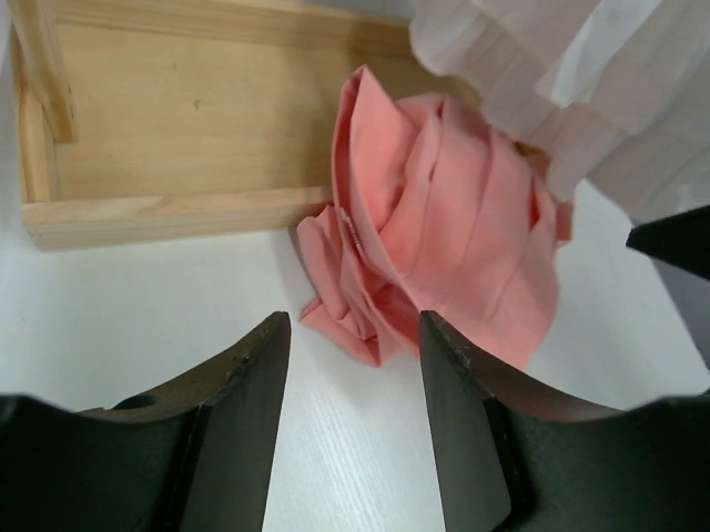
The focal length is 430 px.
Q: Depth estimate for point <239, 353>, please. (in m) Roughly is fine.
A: 0.10
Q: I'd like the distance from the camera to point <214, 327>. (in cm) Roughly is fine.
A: 36
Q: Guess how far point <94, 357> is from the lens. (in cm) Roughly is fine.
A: 31
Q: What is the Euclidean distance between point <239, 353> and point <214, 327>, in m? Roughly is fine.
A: 0.27
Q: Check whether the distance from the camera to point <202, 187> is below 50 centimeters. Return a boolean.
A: True
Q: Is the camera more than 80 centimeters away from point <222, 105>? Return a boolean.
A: False
